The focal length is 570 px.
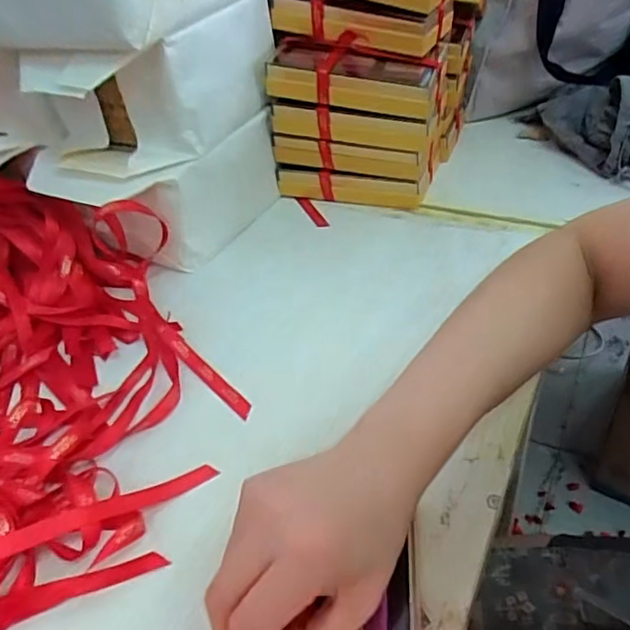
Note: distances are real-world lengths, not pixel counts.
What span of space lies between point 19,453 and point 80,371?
97 millimetres

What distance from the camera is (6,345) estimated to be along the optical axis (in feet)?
1.75

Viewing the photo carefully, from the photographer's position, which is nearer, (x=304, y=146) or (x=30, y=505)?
(x=30, y=505)

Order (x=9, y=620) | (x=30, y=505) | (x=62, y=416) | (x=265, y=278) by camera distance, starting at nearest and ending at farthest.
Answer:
(x=9, y=620)
(x=30, y=505)
(x=62, y=416)
(x=265, y=278)

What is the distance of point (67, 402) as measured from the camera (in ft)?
1.60

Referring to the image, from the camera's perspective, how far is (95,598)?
0.36m

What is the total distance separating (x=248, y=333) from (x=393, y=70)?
294 mm

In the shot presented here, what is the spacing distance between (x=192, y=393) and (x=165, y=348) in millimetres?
54

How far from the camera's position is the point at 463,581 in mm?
330

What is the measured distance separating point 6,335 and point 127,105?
0.23 metres

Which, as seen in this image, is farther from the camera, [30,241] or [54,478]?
[30,241]

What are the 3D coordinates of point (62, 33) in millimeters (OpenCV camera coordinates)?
(-199, -224, 469)

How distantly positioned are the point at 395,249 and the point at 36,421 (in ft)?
1.15

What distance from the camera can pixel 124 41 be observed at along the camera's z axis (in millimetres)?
449

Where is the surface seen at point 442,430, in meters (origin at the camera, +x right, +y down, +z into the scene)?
(0.070, 0.063, 0.305)

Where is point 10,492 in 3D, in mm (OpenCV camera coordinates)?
(-202, 119, 410)

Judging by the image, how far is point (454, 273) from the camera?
532 mm

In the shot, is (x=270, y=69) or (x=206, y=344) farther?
(x=270, y=69)

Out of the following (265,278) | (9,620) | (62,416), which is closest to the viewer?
(9,620)

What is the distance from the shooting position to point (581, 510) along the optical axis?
3.486 ft

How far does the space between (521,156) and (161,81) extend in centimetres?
41.8

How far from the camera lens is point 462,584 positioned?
329 millimetres

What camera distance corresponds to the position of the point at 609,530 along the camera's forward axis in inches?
39.96
